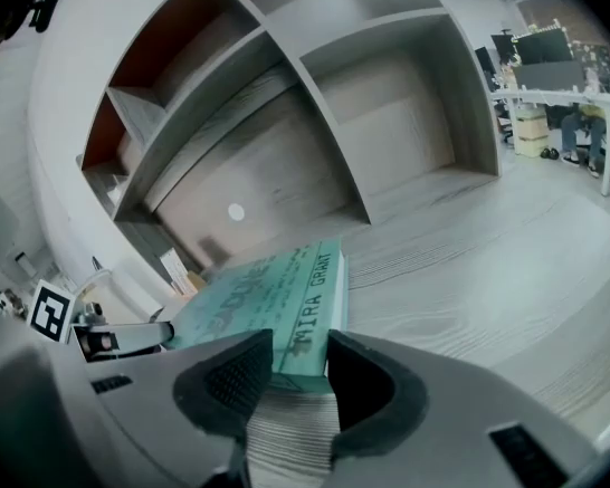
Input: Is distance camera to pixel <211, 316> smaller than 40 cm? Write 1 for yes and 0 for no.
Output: 1
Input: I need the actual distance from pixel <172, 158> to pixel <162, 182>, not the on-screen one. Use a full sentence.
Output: Measured point to point, pixel <172, 158> and pixel <162, 182> are 9.2 cm apart.
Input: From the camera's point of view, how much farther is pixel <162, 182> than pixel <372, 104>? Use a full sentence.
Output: The depth offset of pixel <162, 182> relative to pixel <372, 104> is 11.5 cm.
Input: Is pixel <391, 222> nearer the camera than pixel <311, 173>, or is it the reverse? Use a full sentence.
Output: Of pixel <391, 222> and pixel <311, 173>, the shallower in depth is pixel <391, 222>.
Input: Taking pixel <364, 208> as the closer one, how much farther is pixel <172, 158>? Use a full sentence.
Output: Seen from the camera, pixel <172, 158> lies further off than pixel <364, 208> by about 8.1 cm.
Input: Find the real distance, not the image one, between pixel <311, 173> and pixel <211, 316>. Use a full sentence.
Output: A straight line from pixel <311, 173> to pixel <211, 316> would be 32.7 cm long.
